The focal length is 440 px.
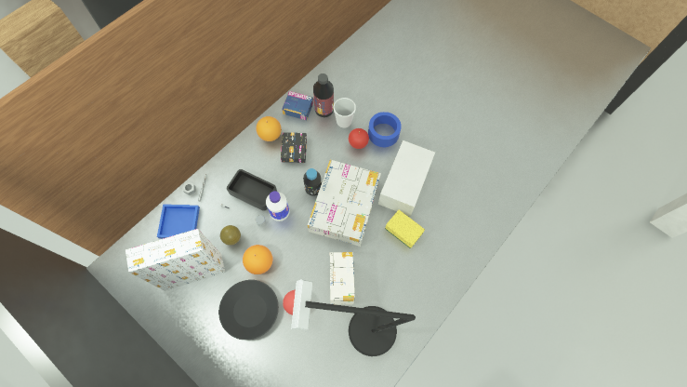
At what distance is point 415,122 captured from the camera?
4.710ft

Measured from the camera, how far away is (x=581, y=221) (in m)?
2.13

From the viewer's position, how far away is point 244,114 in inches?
71.35

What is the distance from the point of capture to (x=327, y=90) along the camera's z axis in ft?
4.35

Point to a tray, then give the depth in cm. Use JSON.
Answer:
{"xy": [178, 220], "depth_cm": 128.7}

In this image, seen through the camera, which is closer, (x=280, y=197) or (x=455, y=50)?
(x=280, y=197)

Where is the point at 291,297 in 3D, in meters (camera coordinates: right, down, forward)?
(-0.136, 0.271, 1.142)

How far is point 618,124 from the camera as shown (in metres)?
2.36

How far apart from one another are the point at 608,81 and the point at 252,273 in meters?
1.36

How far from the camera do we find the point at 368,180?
1.28 metres

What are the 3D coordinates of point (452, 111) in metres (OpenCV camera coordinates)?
(0.363, -0.275, 1.455)

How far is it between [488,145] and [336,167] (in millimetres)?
506

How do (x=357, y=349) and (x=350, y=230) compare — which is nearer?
(x=357, y=349)

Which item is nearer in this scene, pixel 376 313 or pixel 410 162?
pixel 376 313

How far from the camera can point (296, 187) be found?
1.34 meters

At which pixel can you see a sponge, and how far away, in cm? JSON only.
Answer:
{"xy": [404, 229], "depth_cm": 124.9}

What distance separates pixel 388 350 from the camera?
1.14 m

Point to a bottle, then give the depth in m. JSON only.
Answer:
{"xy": [312, 181], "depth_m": 1.252}

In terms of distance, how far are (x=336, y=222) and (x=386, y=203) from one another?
0.539ft

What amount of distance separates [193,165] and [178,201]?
479 millimetres
